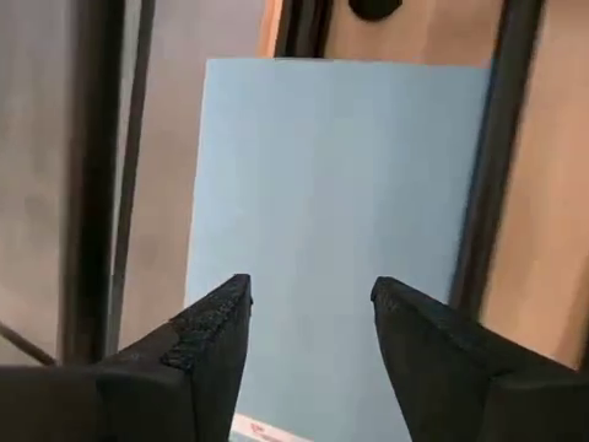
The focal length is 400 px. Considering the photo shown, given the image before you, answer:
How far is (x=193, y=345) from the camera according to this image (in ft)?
0.22

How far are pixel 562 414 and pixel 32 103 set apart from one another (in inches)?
81.22

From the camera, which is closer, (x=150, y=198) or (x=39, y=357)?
(x=150, y=198)

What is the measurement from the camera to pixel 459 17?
18.8cm

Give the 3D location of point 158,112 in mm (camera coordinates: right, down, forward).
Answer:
(-479, -383, 1382)

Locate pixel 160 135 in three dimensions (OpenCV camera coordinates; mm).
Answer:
(-476, -302, 1389)

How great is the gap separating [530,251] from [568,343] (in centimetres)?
4.3

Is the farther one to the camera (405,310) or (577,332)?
(577,332)

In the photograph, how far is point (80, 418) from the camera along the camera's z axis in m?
0.04

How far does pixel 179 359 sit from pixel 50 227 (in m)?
1.93

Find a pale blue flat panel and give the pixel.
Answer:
(336, 221)

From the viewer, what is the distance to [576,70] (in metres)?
0.17

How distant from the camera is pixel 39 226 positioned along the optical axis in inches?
67.74

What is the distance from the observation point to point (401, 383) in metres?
0.09

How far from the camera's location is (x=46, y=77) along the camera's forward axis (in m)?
1.61

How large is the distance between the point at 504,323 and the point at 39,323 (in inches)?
83.03

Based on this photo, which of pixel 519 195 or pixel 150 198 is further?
pixel 150 198

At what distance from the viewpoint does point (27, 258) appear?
1.79m
